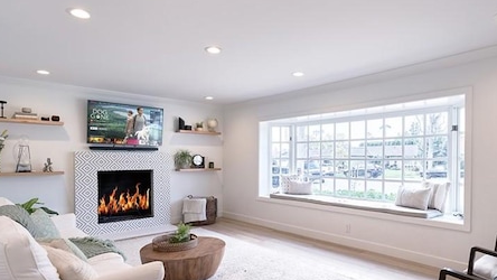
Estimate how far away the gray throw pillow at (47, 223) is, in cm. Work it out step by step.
Edge pixels: (41, 209), (48, 239)
Physical size ≈ 27.7 cm
Size in the image = √((48 - 41)² + (239 - 209)²) = 31 px
Focal length ≈ 300 px
Depth = focal length · physical size / size in the image = 300 · 27.7 / 31 = 268.1 cm
